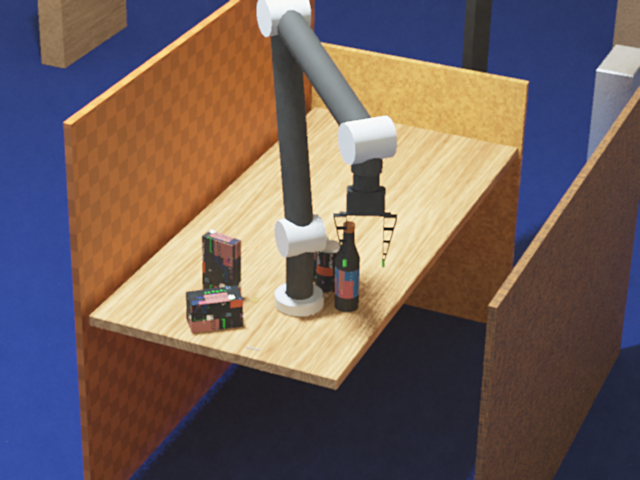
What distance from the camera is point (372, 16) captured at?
299.12 inches

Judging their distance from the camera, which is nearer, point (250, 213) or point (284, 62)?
point (284, 62)

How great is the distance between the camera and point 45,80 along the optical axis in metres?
6.91

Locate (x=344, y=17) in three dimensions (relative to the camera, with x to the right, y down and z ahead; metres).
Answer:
(0.109, -0.990, 7.580)

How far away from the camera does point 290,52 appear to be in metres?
3.95

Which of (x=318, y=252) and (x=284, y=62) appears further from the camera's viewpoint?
(x=318, y=252)

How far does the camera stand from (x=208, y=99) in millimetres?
4552

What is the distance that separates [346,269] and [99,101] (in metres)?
0.71

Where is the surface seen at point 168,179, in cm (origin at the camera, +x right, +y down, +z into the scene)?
(-39.4, -15.7, 442.9)

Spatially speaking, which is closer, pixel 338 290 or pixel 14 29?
pixel 338 290

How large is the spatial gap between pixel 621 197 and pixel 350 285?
3.147 ft

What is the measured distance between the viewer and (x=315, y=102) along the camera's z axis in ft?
17.16

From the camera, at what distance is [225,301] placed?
4064 mm

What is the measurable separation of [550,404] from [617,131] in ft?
2.40

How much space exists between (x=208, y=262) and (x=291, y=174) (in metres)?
0.34

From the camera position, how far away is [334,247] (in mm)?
4215

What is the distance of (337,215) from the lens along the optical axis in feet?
12.21
